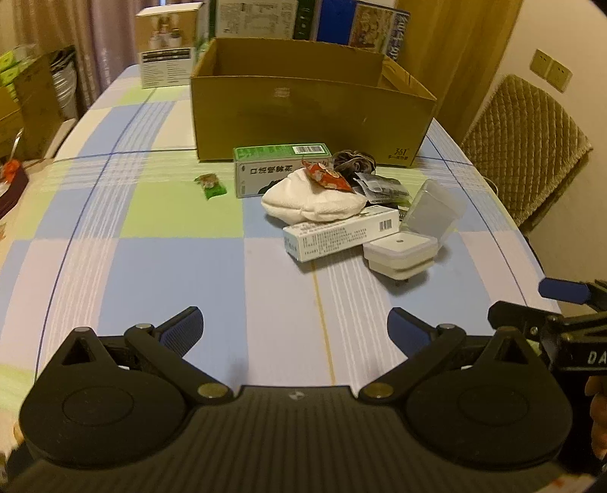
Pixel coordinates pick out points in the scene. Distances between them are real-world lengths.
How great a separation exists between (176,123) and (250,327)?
1.237ft

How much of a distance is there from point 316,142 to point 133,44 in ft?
4.901

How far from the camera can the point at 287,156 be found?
12.54 inches

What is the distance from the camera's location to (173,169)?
1.184 feet

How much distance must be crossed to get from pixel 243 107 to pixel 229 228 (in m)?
0.150

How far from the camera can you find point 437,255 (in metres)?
0.327

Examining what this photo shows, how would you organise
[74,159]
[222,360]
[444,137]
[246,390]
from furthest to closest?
[444,137] > [74,159] > [222,360] > [246,390]

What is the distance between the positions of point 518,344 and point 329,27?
65.2 cm

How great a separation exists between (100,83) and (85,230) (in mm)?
1554

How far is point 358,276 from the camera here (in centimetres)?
29.4

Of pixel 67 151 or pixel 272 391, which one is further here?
pixel 67 151

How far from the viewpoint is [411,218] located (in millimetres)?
301

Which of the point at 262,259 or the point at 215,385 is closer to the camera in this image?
the point at 215,385

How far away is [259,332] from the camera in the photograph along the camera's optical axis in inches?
9.55

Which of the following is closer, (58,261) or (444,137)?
(58,261)

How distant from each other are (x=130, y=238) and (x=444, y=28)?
99.9cm

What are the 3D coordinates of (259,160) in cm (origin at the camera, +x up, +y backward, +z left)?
(9.1, -30.9, 4.2)

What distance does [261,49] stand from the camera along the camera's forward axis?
0.426 metres

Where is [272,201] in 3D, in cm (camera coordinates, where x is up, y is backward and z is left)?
(4.2, -29.8, 2.5)

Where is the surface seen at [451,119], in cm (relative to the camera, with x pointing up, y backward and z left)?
(48.3, -93.4, -61.8)

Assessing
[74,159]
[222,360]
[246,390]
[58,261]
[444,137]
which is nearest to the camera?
[246,390]

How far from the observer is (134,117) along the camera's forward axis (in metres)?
0.434

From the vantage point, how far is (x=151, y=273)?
0.261m
